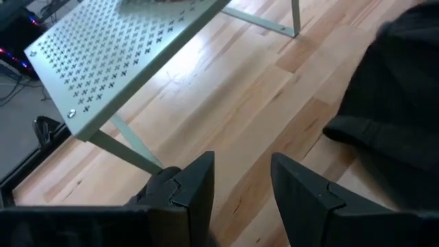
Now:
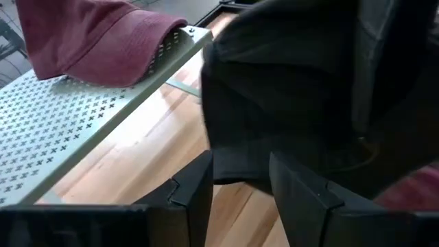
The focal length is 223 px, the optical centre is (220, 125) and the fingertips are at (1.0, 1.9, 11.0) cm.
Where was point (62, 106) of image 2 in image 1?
[121, 27]
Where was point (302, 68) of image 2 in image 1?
out of view
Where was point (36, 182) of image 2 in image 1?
[97, 109]
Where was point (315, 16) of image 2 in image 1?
out of view
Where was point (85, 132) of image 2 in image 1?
[143, 57]
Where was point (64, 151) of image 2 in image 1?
[124, 78]
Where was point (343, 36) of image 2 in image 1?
out of view
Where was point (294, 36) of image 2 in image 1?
out of view
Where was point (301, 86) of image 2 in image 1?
out of view
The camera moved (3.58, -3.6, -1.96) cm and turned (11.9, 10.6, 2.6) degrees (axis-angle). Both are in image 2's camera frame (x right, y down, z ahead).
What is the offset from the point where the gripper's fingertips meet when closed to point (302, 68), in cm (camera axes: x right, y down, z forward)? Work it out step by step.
Same point in image 1: out of view, so can't triangulate
Depth ≈ 13.8 cm
Right of the camera = (x − centre x) × depth ÷ focal length = (302 − 220) × 13.8 ÷ 223 = 5.1 cm
Down from the camera = (y − centre y) × depth ÷ focal length = (68 − 125) × 13.8 ÷ 223 = -3.5 cm
Offset = (right, down, depth) − fingertips = (5.1, -3.5, 13.8) − (1.0, 1.9, 11.0) = (4.1, -5.4, 2.8) cm
Between the fingers? no
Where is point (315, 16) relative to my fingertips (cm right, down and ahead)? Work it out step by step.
Same point in image 1: out of view, so can't triangulate
Depth ≈ 12.9 cm
Right of the camera = (x − centre x) × depth ÷ focal length = (315 − 220) × 12.9 ÷ 223 = 5.5 cm
Down from the camera = (y − centre y) × depth ÷ focal length = (16 − 125) × 12.9 ÷ 223 = -6.3 cm
Offset = (right, down, depth) − fingertips = (5.5, -6.3, 12.9) − (1.0, 1.9, 11.0) = (4.5, -8.2, 1.9) cm
Between the fingers? no
